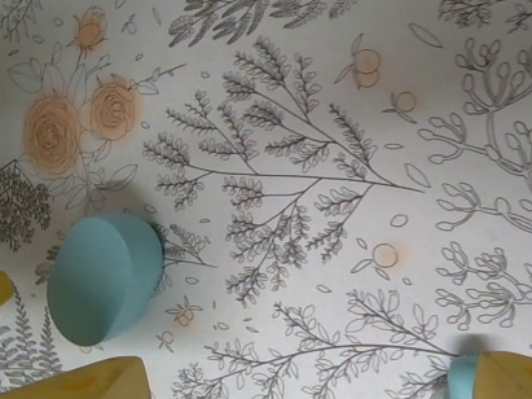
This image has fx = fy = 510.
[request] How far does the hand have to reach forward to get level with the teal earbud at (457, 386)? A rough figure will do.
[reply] About 5 centimeters.
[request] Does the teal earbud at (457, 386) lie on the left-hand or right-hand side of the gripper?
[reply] It's right for the teal earbud at (457, 386).
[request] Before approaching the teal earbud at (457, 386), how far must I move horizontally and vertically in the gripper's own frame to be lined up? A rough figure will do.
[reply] Go 5 centimeters right and 6 centimeters down.
